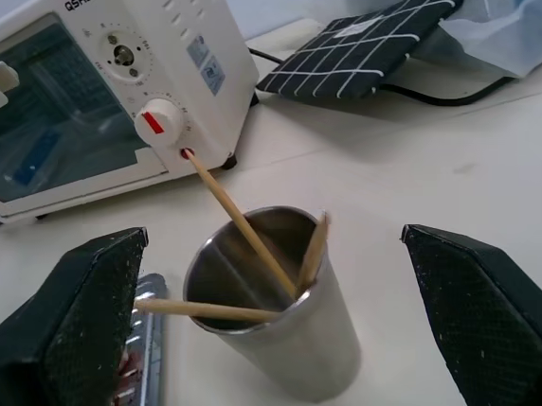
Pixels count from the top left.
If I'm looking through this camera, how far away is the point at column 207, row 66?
Its depth is about 13.5 in.
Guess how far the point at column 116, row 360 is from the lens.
It's about 3.1 in away.
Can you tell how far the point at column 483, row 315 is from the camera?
Somewhere near 2.8 in.
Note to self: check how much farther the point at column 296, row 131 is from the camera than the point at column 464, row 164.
Approximately 4.9 in.
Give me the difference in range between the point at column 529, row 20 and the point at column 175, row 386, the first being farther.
1.8 in behind.
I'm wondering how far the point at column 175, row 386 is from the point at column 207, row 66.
I get 10.5 in.
